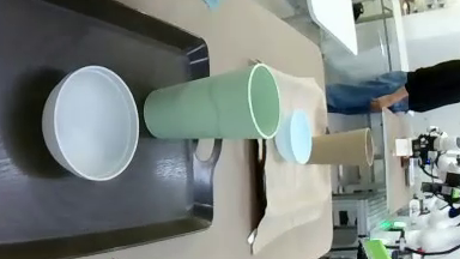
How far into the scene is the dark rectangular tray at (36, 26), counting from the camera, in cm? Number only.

45.7

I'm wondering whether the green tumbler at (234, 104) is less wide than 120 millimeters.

yes

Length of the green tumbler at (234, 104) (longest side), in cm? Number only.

18.1

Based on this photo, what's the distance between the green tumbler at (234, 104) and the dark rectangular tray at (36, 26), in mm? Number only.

242

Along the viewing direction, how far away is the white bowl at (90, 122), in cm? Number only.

47.7

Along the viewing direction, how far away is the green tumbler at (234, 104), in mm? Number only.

496

